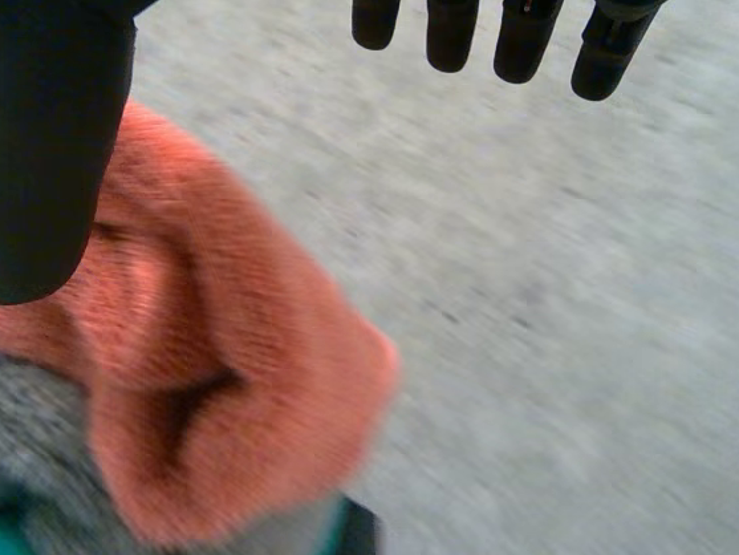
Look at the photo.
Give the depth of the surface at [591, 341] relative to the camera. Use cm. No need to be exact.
Its depth is about 54 cm.
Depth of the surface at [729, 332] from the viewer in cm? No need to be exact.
53 cm or so.
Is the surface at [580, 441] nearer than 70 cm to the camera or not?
yes
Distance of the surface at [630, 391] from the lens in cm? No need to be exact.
54 cm or so.
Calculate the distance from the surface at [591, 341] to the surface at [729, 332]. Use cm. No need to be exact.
Straight line: 14 cm.
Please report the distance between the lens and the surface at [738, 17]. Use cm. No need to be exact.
54 cm or so.
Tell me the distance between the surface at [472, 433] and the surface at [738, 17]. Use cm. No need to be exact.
Looks like 51 cm.
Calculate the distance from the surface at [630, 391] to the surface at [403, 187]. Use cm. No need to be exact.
My estimate is 31 cm.
